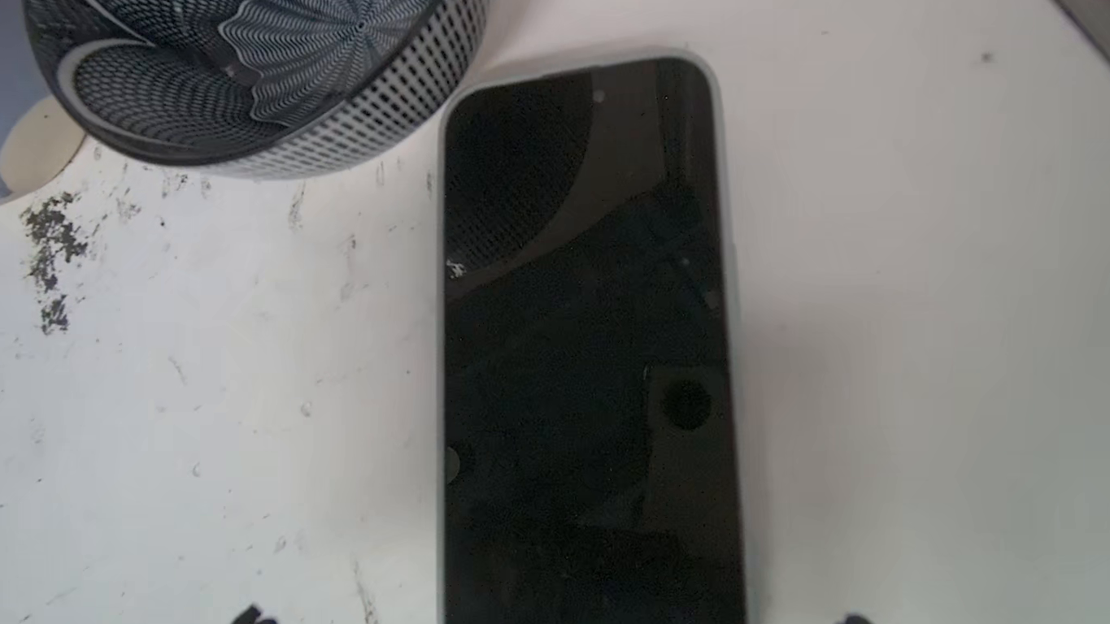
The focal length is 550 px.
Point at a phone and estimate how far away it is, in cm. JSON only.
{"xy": [587, 402], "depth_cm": 13.1}
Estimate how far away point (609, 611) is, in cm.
12.4
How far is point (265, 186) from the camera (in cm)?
17.0
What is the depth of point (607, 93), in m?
0.138
